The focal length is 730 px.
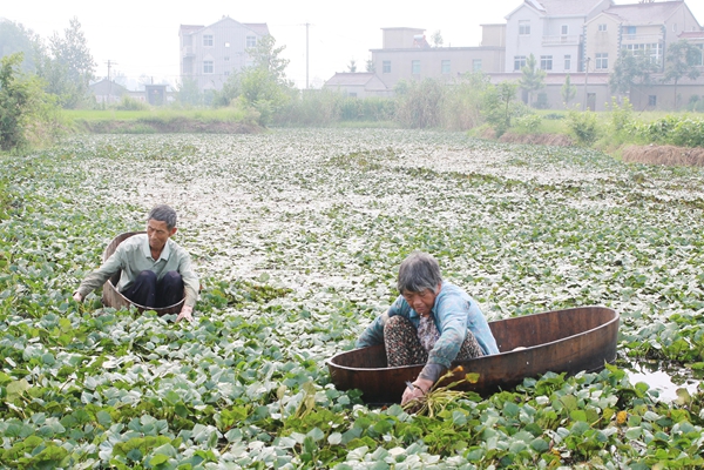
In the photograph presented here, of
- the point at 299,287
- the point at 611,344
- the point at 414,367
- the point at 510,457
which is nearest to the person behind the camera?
the point at 510,457

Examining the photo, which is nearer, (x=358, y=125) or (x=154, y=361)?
(x=154, y=361)

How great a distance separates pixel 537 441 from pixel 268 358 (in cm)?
183

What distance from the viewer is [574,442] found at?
3.11 m

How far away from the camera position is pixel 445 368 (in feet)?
11.6

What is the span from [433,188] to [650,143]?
9.24 meters

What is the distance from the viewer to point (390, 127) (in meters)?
42.8

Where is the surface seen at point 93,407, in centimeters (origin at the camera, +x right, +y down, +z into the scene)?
(-117, 78, 332)

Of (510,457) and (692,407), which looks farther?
(692,407)

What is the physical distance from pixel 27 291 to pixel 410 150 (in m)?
19.1

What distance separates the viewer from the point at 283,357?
14.8ft

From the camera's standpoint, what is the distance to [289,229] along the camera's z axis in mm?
9961

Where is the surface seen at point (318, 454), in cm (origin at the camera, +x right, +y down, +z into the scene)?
(-14, 91, 305)

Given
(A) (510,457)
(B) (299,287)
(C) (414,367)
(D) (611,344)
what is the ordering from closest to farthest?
1. (A) (510,457)
2. (C) (414,367)
3. (D) (611,344)
4. (B) (299,287)

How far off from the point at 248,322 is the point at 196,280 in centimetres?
50

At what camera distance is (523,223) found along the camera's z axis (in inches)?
395

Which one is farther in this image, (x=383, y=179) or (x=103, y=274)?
(x=383, y=179)

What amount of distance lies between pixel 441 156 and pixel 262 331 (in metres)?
17.4

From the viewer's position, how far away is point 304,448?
3.06m

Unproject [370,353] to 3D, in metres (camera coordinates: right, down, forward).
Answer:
(0.10, 0.66, 4.07)

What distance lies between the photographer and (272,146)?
2636 cm

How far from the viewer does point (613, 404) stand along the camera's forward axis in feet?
11.6

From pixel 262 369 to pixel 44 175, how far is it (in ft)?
38.8
